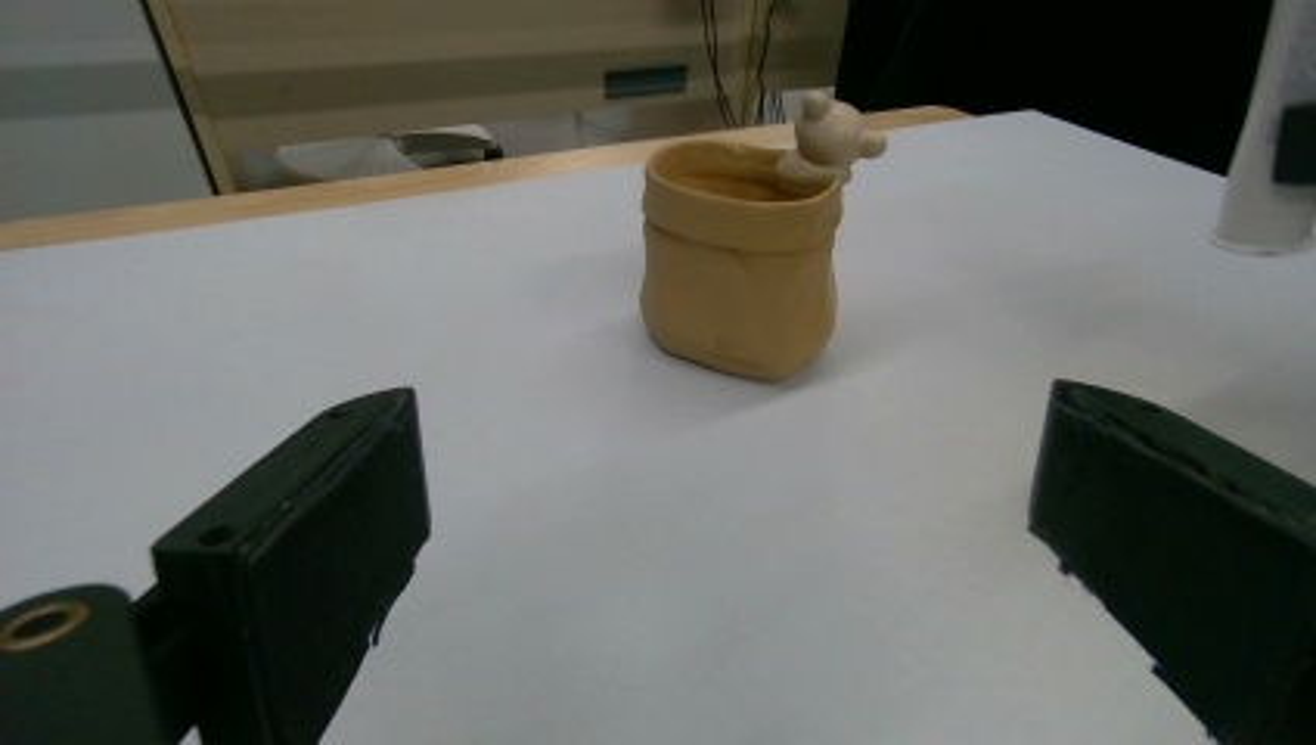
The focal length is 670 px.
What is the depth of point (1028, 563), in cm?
21.1
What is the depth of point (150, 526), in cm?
20.6
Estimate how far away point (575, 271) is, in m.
0.346
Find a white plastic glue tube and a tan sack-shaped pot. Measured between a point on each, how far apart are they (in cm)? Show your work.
White plastic glue tube: at (1267, 209), depth ≈ 20.8 cm
Tan sack-shaped pot: at (737, 293), depth ≈ 25.5 cm
Gap in the image plane ≈ 16.1 cm
Depth gap = 25.5 - 20.8 = 4.7 cm
Total distance = sqrt(gap in the image plane^2 + depth gap^2) = sqrt(16.1^2 + 4.7^2) = 16.8 cm
